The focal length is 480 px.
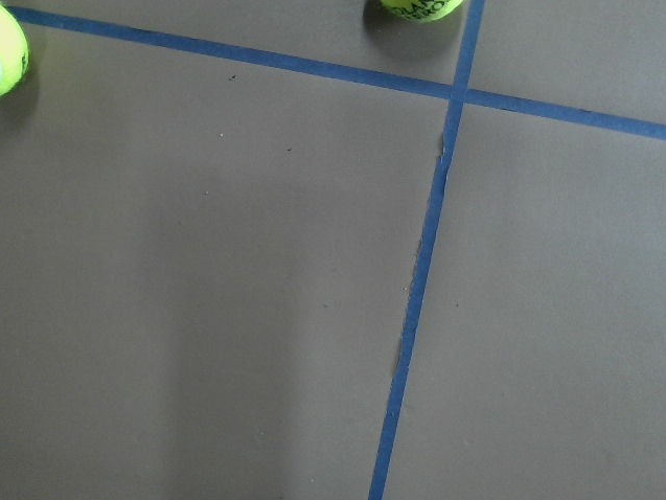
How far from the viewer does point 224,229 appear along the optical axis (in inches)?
13.76

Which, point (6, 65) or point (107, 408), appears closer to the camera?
point (6, 65)

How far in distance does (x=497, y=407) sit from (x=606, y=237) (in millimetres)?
144

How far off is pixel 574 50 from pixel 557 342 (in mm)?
205

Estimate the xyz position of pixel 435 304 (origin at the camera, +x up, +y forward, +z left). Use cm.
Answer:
(-3.9, 34.7, -7.4)

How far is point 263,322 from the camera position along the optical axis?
0.352 metres

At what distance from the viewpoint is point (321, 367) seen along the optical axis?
1.156 ft

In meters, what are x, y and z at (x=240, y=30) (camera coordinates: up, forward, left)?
(0.155, 0.342, 0.065)

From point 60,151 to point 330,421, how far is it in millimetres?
278

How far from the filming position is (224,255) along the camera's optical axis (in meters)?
0.350

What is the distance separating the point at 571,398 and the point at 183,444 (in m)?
0.285

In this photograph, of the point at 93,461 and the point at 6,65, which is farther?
the point at 93,461

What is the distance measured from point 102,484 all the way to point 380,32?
15.28 inches

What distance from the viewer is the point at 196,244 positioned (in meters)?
0.351

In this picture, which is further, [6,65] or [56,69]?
[56,69]

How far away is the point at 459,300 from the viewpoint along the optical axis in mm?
346

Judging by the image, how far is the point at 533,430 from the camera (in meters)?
0.349

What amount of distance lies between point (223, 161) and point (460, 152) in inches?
6.65

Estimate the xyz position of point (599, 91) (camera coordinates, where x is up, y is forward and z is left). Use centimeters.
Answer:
(11.1, 33.5, -18.6)

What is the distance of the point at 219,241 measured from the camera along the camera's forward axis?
35.0cm

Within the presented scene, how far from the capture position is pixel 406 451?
0.353 m
